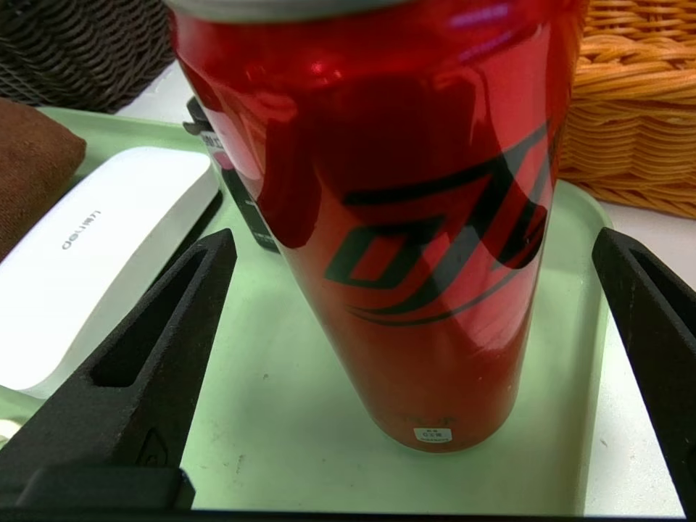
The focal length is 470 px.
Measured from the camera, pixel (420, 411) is 12.0 centimetres away.
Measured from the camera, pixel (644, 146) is 16.5 centimetres away.
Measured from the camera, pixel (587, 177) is 19.8 centimetres away.
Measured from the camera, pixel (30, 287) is 19.4 centimetres away.
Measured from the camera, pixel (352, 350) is 10.4 centimetres away.
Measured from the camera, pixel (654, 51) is 12.9 centimetres away.
